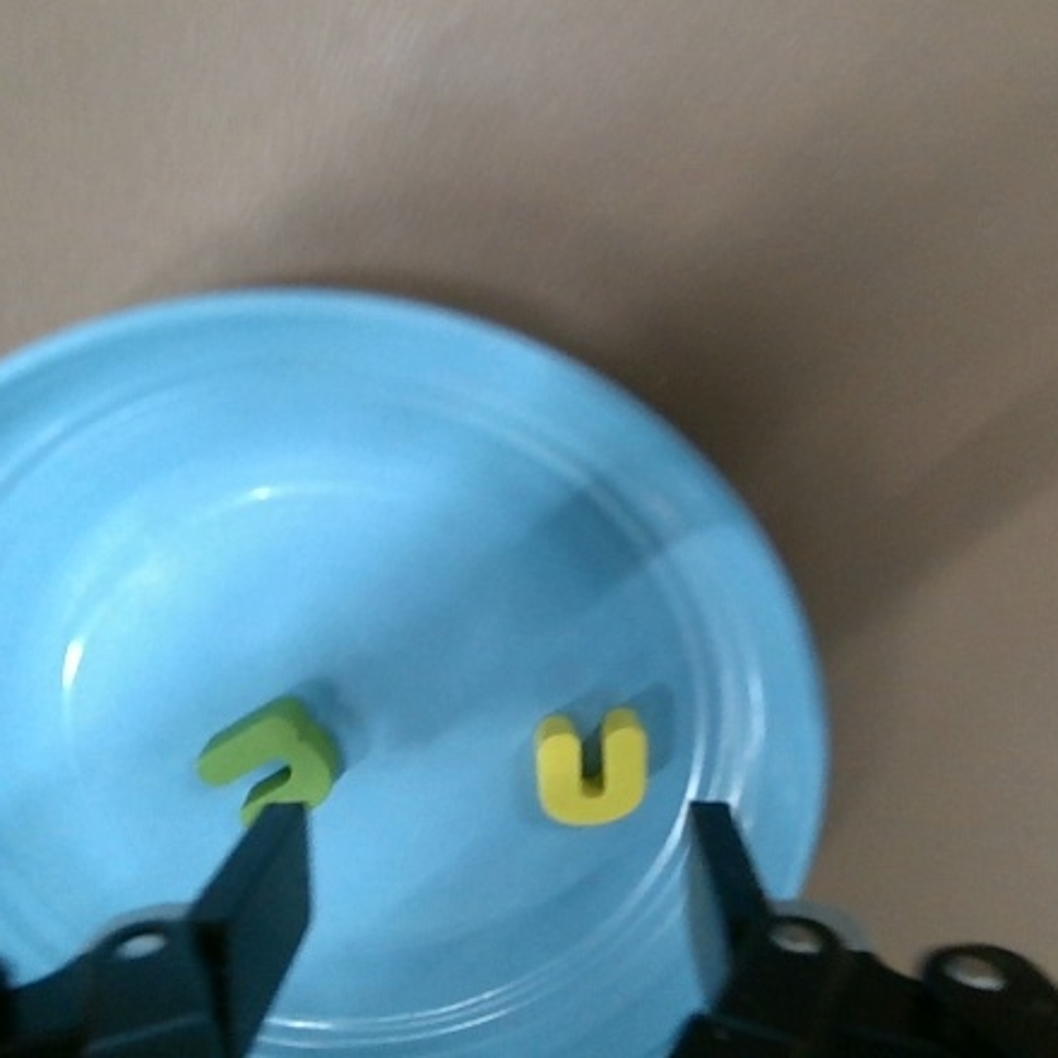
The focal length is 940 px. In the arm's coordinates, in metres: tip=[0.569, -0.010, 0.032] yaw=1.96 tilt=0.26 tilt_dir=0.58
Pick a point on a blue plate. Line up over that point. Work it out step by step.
Blue plate: pixel (369, 506)
Spot straight below the gripper: (498, 732)
Error right in the image ≈ -0.022 m
Error up in the image ≈ 0.051 m
Image right, in the arm's axes = (cos(yaw), sin(yaw)) = (cos(1.96), sin(1.96)) = (-0.379, 0.925)
Image up, in the arm's axes = (-sin(yaw), cos(yaw)) = (-0.925, -0.379)
Move = error right · image right + error up · image up = -0.022 · (-0.379, 0.925) + 0.051 · (-0.925, -0.379) = (-0.039, -0.040) m
Target = tip + move = (0.569, -0.010) + (-0.039, -0.040) = (0.530, -0.050) m
Distance to move = √((-0.039)² + (-0.040)²) = 0.056 m
Lined up already (within 0.02 m)? 0.056 ≥ 0.02, so no
